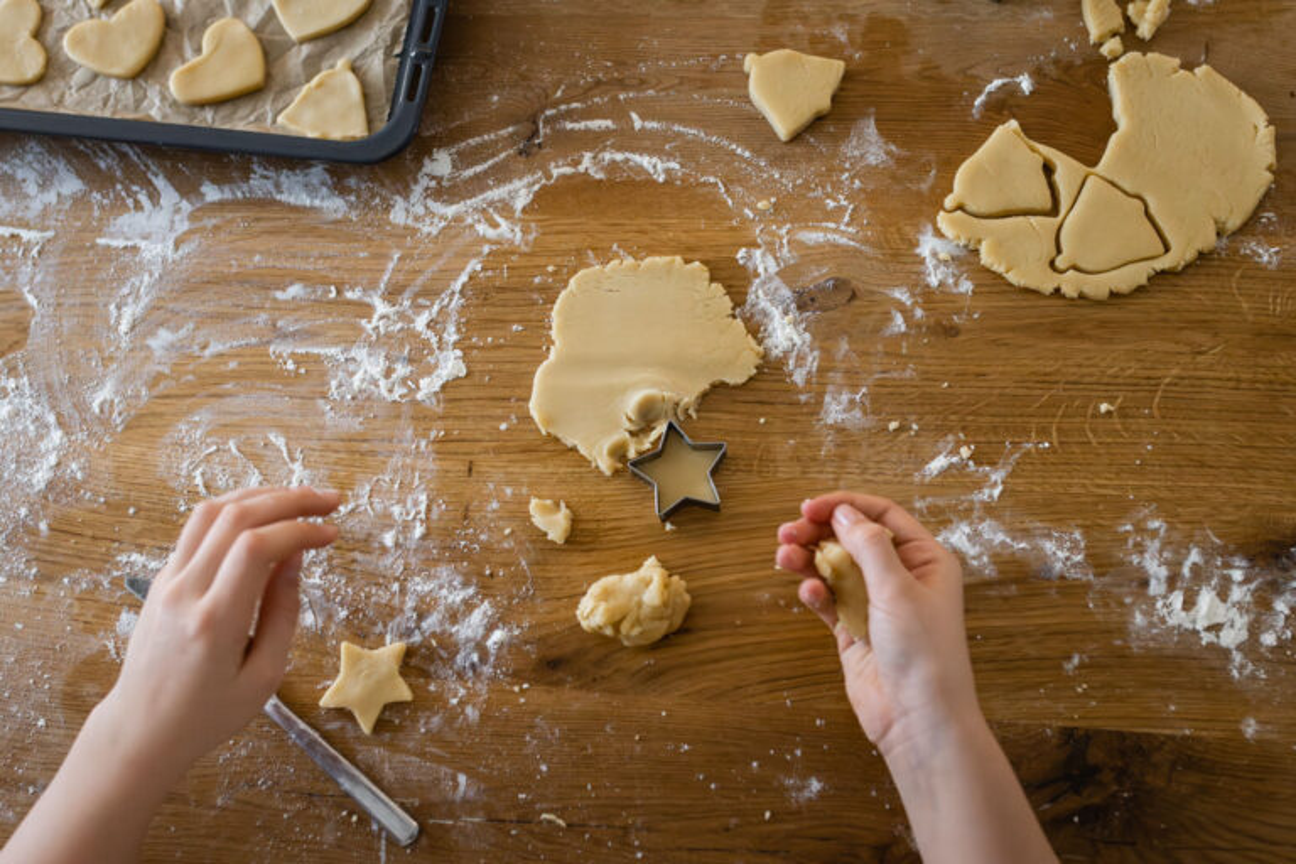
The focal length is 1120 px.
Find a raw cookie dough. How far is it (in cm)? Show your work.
Location: (1143, 166)
Edges: (981, 260), (1268, 118)
Size in pixels = √((1268 − 981)² + (260 − 118)²) = 320 px
Physical size ≈ 19.0 cm
Depth = focal length × physical size ÷ size in pixels = 1120 × 19.0 ÷ 320 = 66.5 cm
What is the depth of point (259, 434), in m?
0.659
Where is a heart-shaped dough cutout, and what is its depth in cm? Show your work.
Location: (221, 66)
Edges: (179, 100), (259, 39)
Size in pixels = √((259 − 179)² + (100 − 39)²) = 101 px
Physical size ≈ 6.2 cm
Depth = focal length × physical size ÷ size in pixels = 1120 × 6.2 ÷ 101 = 68.8 cm
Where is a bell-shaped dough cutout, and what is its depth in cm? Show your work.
Location: (1003, 179)
Edges: (945, 198), (1043, 166)
Size in pixels = √((1043 − 945)² + (198 − 166)²) = 103 px
Physical size ≈ 6.2 cm
Depth = focal length × physical size ÷ size in pixels = 1120 × 6.2 ÷ 103 = 67.4 cm
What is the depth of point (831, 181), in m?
0.682
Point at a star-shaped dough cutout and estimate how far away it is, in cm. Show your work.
Location: (368, 682)
Edges: (345, 707), (404, 643)
Size in pixels = √((404 − 345)² + (707 − 643)²) = 87 px
Physical size ≈ 4.8 cm
Depth = focal length × physical size ÷ size in pixels = 1120 × 4.8 ÷ 87 = 61.8 cm
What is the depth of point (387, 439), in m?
0.654
